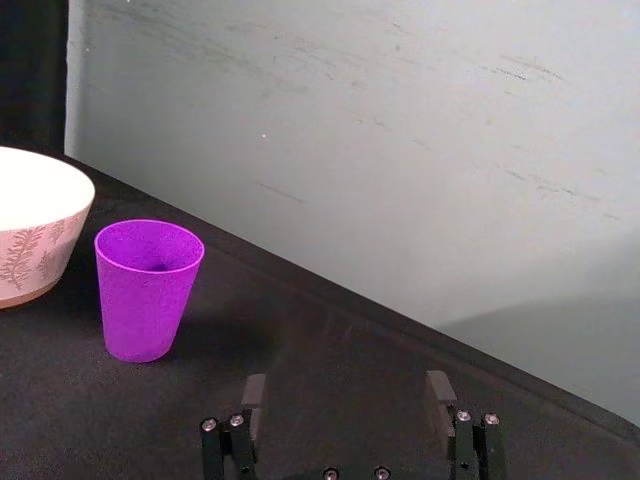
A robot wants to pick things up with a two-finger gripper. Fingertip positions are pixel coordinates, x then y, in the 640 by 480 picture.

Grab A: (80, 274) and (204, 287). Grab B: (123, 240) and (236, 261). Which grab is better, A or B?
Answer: A

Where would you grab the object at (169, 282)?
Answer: [[72, 270], [210, 287]]

